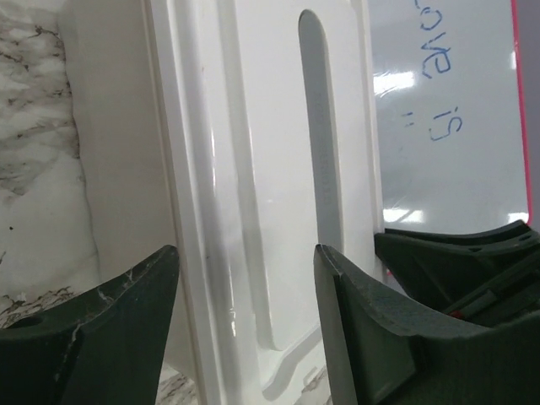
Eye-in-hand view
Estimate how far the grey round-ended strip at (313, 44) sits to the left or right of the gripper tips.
right: 39 millimetres

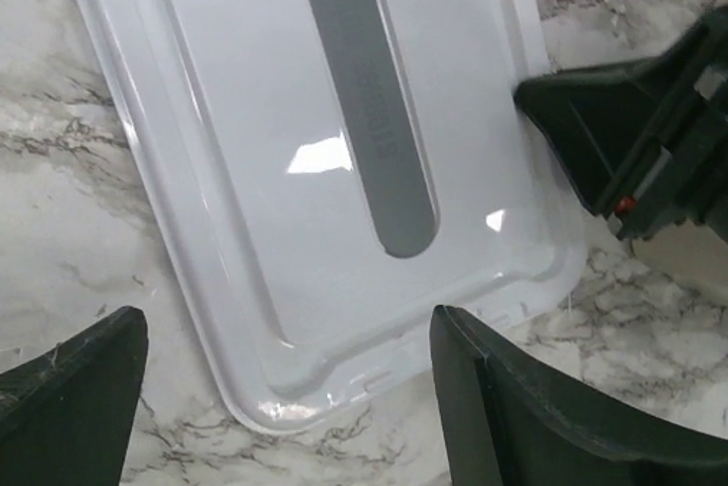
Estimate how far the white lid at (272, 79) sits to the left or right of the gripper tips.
left: 14 millimetres

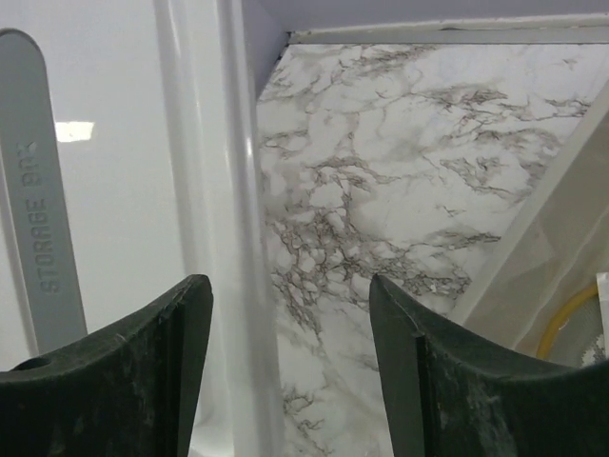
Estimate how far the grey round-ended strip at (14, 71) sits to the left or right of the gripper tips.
left: 127 millimetres

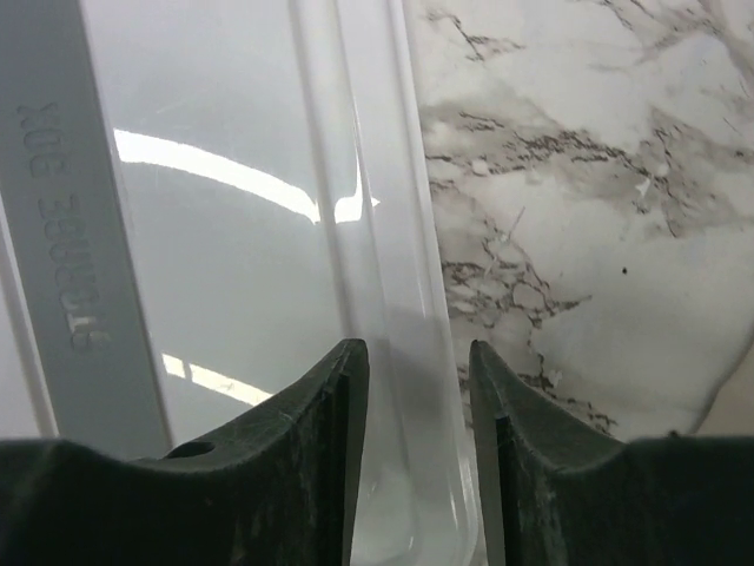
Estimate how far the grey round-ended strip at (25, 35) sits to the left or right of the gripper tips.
left: 115 millimetres

